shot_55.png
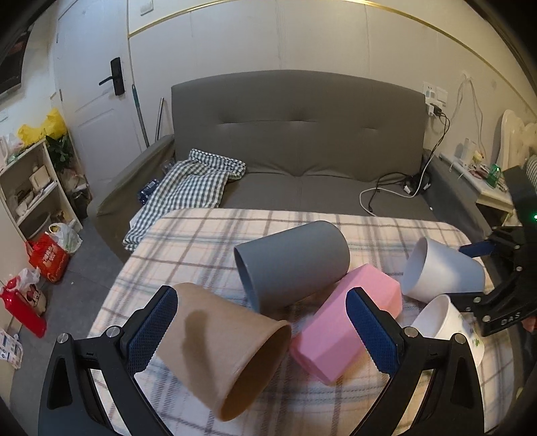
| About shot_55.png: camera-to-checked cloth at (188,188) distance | 69.2 centimetres |
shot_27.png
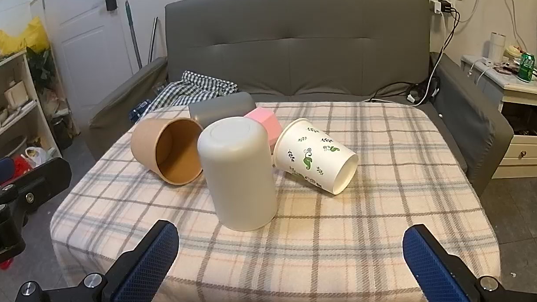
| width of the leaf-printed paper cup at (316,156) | 5.7 centimetres |
